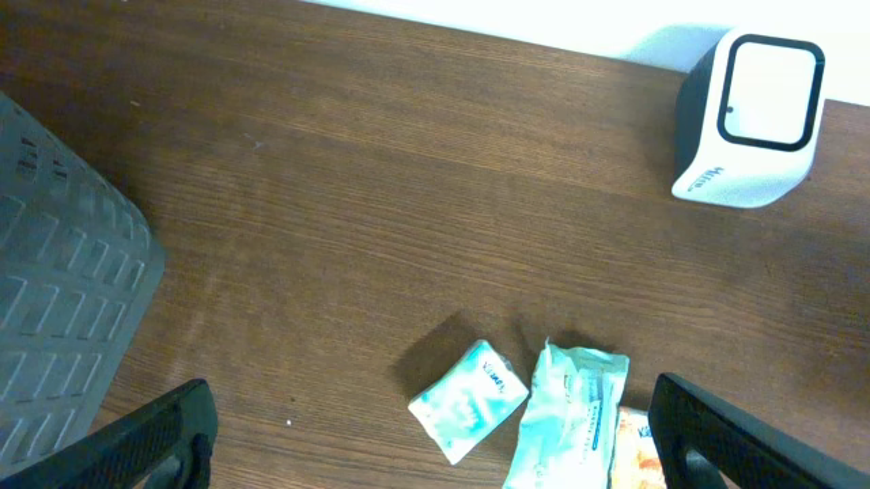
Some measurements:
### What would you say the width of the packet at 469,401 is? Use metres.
0.052 m

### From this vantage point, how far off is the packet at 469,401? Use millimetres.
317 mm

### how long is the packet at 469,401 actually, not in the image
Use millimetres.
77 mm

